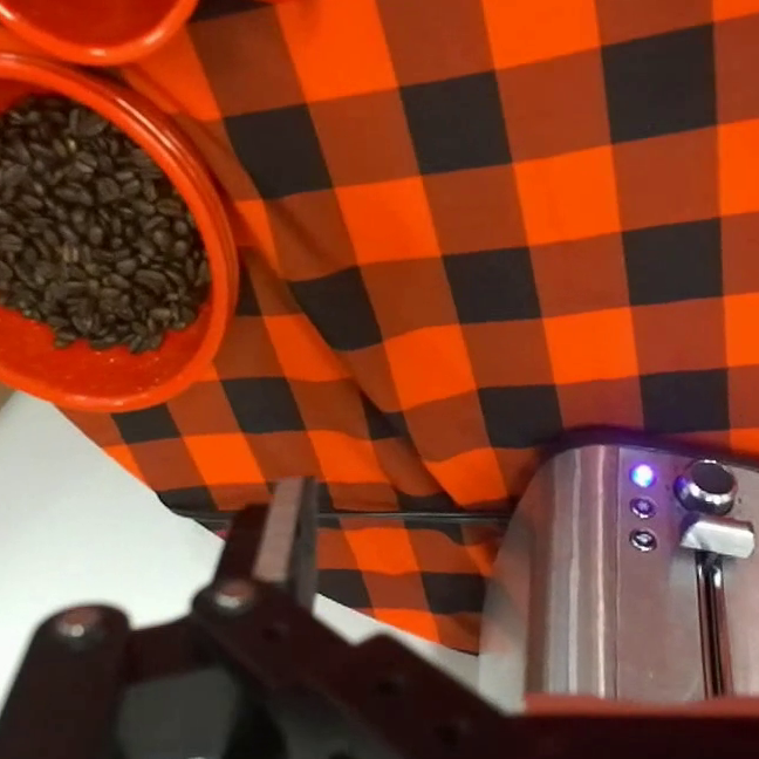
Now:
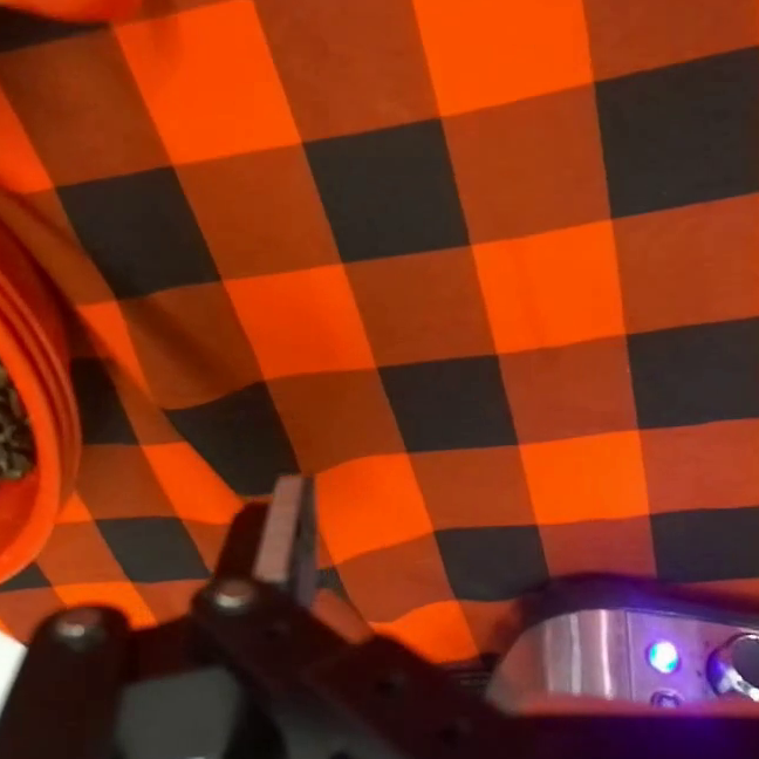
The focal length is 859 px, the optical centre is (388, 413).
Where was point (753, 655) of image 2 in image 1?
[710, 477]
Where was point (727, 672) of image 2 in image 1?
[688, 485]
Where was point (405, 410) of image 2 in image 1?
[460, 290]
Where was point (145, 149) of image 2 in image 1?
[289, 90]
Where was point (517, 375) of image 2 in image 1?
[542, 263]
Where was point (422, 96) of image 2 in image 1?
[483, 54]
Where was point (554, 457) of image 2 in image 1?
[568, 328]
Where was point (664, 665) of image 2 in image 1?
[642, 481]
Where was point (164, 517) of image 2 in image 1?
[273, 377]
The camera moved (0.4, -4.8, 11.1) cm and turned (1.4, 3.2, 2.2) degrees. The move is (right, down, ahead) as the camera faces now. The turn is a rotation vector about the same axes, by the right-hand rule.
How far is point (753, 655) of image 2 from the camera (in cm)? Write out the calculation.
Match in image 1: (710, 477)
Lens distortion: small
With the camera's turn undone = (710, 477) rotated by (-1.4, -3.2, -2.2) degrees = (659, 485)
Parallax in y = 485 − 655 = -170 px
Pixels from centre = 485 − 413 = 72 px
Depth = (focal length × move down − pixels from centre × move ahead) / parallax = (859 × (-4.8) − 72 × 11.1) / (-170) = (-4123.2 − 799.2) / (-170) = -4922.4 / (-170) = 29.0 cm
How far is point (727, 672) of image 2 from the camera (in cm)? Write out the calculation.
Match in image 1: (688, 485)
Lens distortion: small
With the camera's turn undone = (688, 485) rotated by (-1.4, -3.2, -2.2) degrees = (639, 494)
Parallax in y = 494 − 672 = -178 px
Pixels from centre = 494 − 413 = 81 px
Depth = (focal length × move down − pixels from centre × move ahead) / parallax = (859 × (-4.8) − 81 × 11.1) / (-178) = (-4123.2 − 899.1) / (-178) = -5022.3 / (-178) = 28.2 cm
